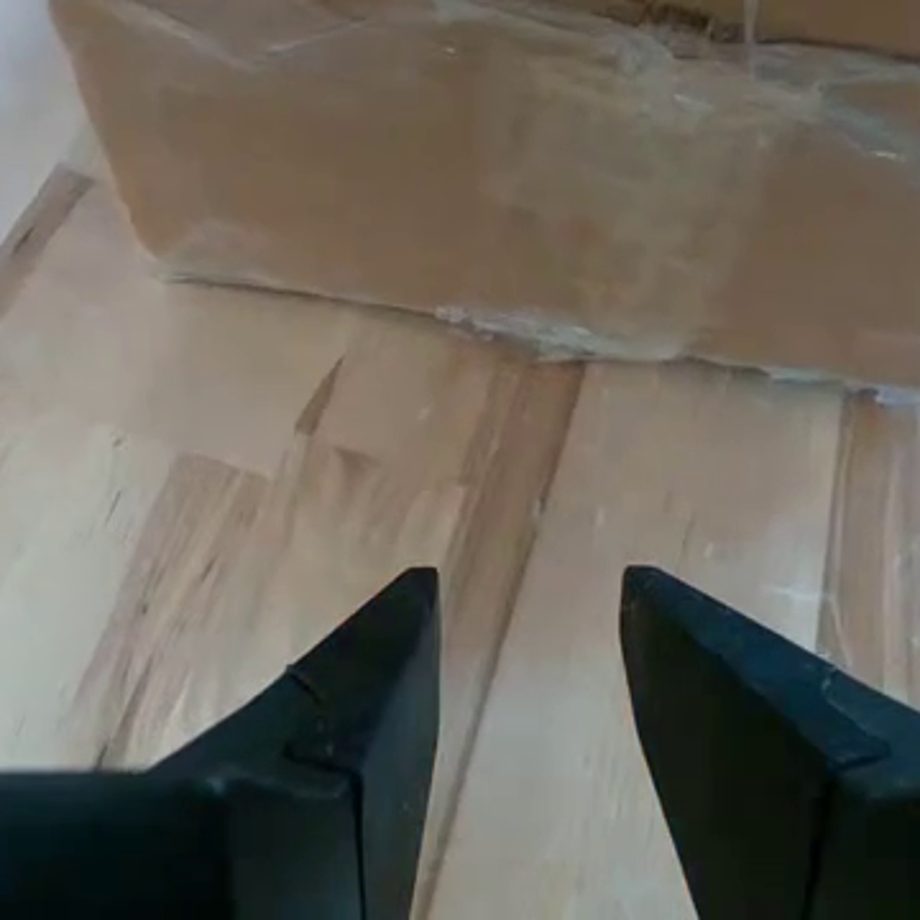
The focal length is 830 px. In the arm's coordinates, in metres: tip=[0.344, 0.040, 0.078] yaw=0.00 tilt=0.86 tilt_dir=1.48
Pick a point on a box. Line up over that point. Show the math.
Box: at (642, 190)
Spot straight below the gripper: (477, 731)
Error right in the picture: about 0.024 m
Error up in the picture: about 0.086 m
Picture right, in the arm's axes = (cos(yaw), sin(yaw)) = (cos(0.00), sin(0.00)) = (1.000, 0.000)
Picture up, in the arm's axes = (-sin(yaw), cos(yaw)) = (0.000, 1.000)
Move = error right * picture right + error up * picture up = 0.024 * (1.000, 0.000) + 0.086 * (0.000, 1.000) = (0.024, 0.086) m
Target = tip + move = (0.344, 0.040) + (0.024, 0.086) = (0.368, 0.126) m
Distance to move = sqrt(0.024^2 + 0.086^2) = 0.089 m
Lined up before the move (within 0.02 m)? 0.089 >= 0.02, so no
